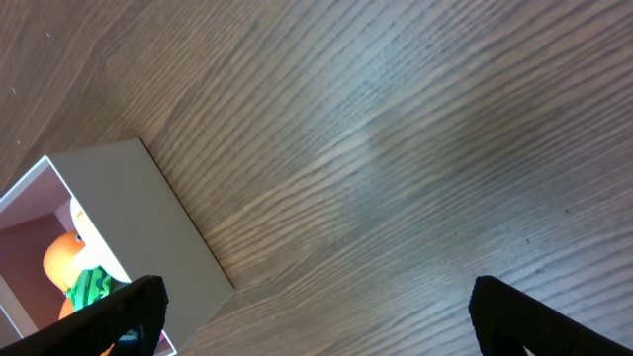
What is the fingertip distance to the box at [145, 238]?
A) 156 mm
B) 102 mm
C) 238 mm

C

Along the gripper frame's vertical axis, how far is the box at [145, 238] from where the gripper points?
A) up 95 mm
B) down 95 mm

B

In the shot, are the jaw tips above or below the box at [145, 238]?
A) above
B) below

B

